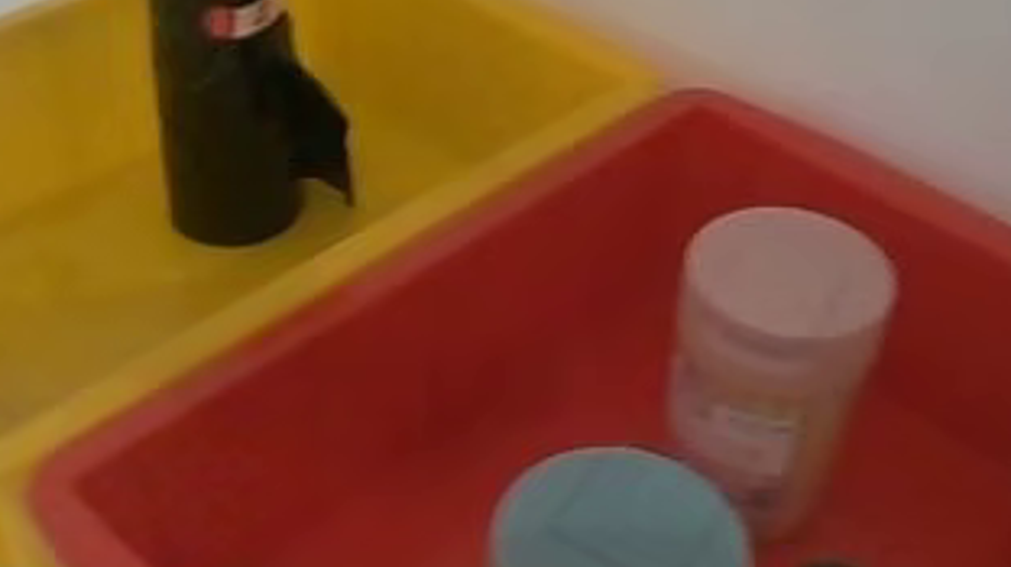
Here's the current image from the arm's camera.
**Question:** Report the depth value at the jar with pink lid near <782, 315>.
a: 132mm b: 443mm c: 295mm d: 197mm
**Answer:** c

